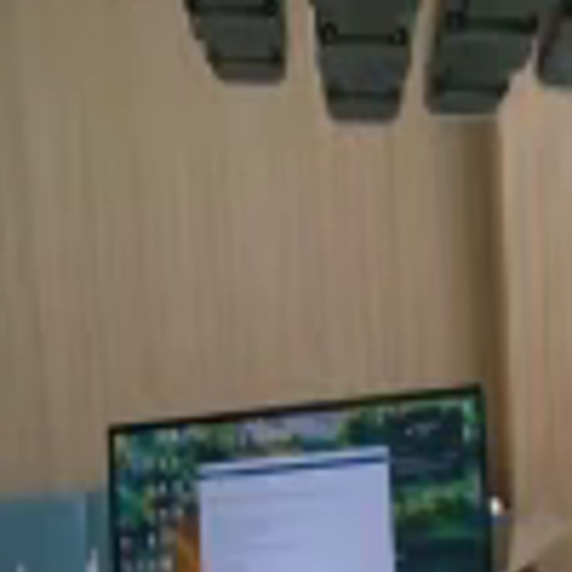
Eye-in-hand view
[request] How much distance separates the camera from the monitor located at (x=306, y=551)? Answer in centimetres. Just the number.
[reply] 107.2
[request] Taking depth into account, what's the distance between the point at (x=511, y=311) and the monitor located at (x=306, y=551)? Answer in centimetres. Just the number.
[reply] 154.4
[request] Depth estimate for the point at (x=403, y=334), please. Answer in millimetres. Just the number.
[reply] 2614
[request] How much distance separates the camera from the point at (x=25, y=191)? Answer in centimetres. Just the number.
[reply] 275.0
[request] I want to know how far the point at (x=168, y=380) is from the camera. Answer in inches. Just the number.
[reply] 105.5
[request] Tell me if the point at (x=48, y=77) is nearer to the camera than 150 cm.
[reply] No.
